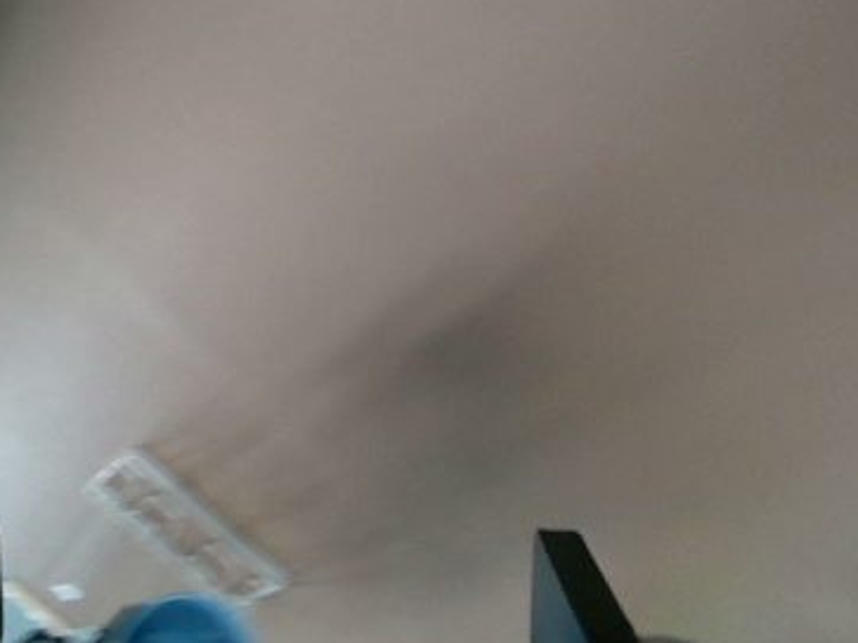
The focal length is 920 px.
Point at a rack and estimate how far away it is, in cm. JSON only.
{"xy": [185, 521], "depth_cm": 105.6}
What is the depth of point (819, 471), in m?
0.626
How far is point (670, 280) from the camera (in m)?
0.592
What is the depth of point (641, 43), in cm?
51.1
